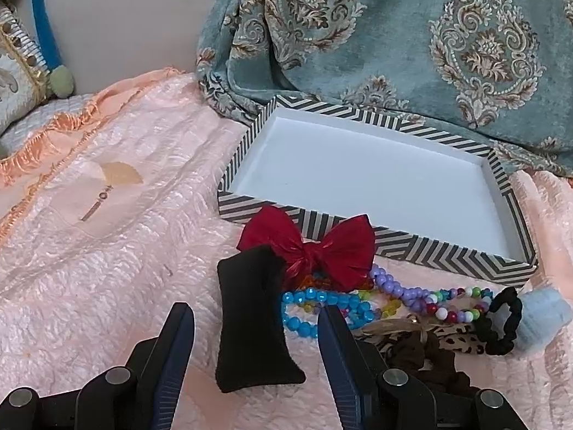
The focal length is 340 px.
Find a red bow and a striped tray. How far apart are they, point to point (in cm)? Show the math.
Red bow: pixel (345, 254), depth ≈ 25.7 cm
Striped tray: pixel (235, 207), depth ≈ 31.1 cm
Gap across the image ≈ 9.7 cm
Depth gap = 31.1 - 25.7 = 5.4 cm
Straight-line distance = sqrt(gap across the image^2 + depth gap^2) = sqrt(9.7^2 + 5.4^2) = 11.1 cm
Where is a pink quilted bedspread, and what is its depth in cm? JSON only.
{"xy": [65, 259], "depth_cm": 26.4}
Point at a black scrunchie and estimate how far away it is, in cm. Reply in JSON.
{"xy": [509, 299], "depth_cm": 20.7}
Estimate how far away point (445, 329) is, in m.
0.226
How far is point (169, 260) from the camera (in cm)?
28.0
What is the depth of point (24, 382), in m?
0.194
